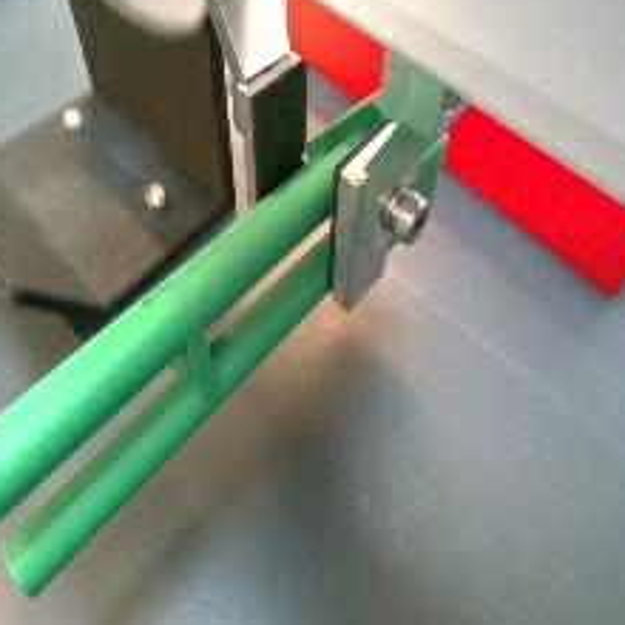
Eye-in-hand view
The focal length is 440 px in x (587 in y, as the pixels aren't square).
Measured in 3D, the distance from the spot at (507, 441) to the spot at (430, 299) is 5.6 cm.
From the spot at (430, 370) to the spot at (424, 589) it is 6.4 cm.
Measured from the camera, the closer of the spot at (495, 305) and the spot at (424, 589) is the spot at (424, 589).
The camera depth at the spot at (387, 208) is 12.2 cm.
